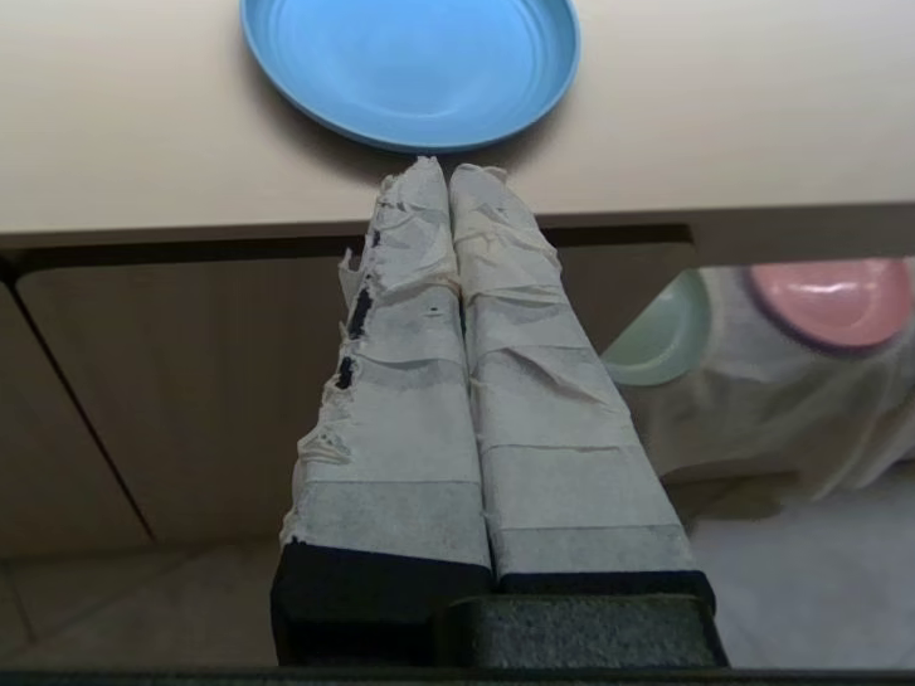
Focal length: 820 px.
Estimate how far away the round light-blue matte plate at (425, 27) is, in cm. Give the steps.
Actual size ≈ 19.6 cm
Edges: (244, 27), (577, 27)
Size in the image = 577 - 244 = 333 px
Distance = focal length · actual size / size in the image = 820 · 19.6 / 333 = 48.3 cm
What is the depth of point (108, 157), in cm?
42.7
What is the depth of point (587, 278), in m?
0.515
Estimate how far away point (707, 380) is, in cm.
88.9
